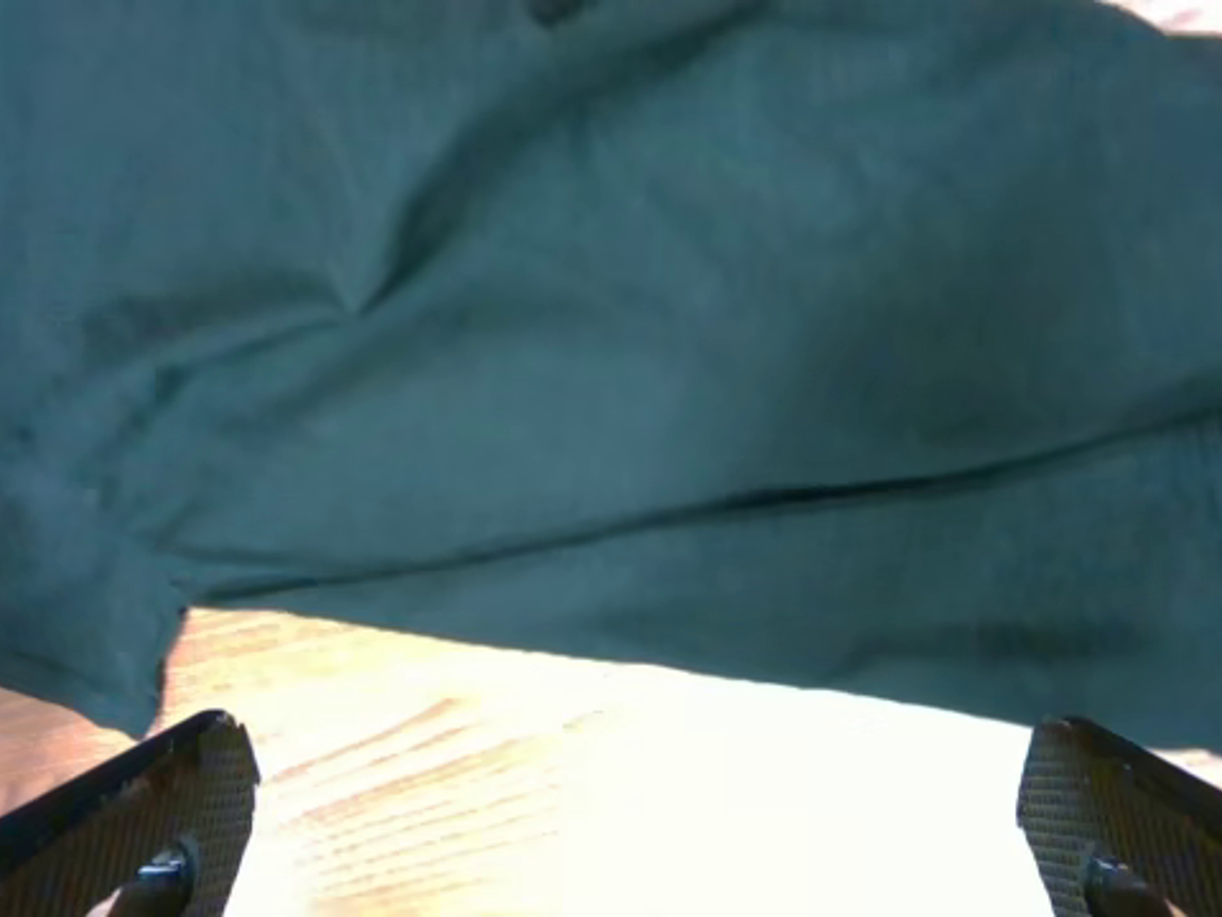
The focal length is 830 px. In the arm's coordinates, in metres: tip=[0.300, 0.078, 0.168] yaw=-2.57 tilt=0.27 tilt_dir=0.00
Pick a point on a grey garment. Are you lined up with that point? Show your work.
Grey garment: at (823, 342)
Where the gripper would land: (768, 412)
Offset right in the picture ≈ 0.016 m
Offset up in the picture ≈ 0.023 m
Picture right, in the arm's axes = (cos(yaw), sin(yaw)) = (cos(-2.57), sin(-2.57)) = (-0.841, -0.541)
Picture up, in the arm's axes = (-sin(yaw), cos(yaw)) = (0.541, -0.841)
Move = offset right * picture right + offset up * picture up = 0.016 * (-0.841, -0.541) + 0.023 * (0.541, -0.841) = (-0.001, -0.028) m
Target = tip + move = (0.300, 0.078) + (-0.001, -0.028) = (0.299, 0.050) m
Length of the move = sqrt((-0.001)^2 + (-0.028)^2) = 0.028 m
Lined up (within 0.02 m)? 0.028 >= 0.02, so no
